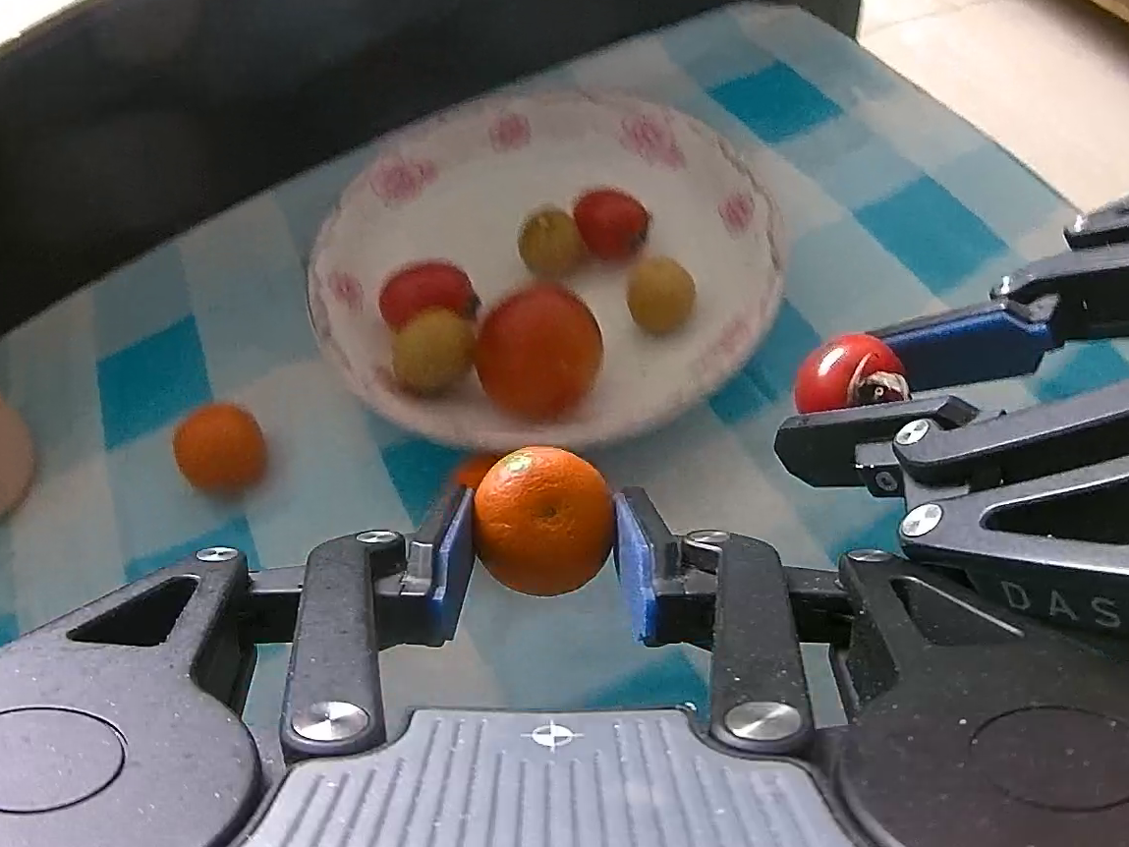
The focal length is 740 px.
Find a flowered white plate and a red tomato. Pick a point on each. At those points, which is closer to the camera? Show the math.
Flowered white plate: pixel (452, 187), depth: about 31.8 cm
Red tomato: pixel (430, 285), depth: about 26.1 cm
Comparison: 26.1 < 31.8
Closer to the camera: red tomato
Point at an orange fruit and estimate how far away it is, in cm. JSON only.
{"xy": [544, 511], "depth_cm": 13.5}
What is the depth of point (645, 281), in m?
0.258
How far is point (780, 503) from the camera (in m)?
0.229
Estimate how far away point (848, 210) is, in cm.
30.6
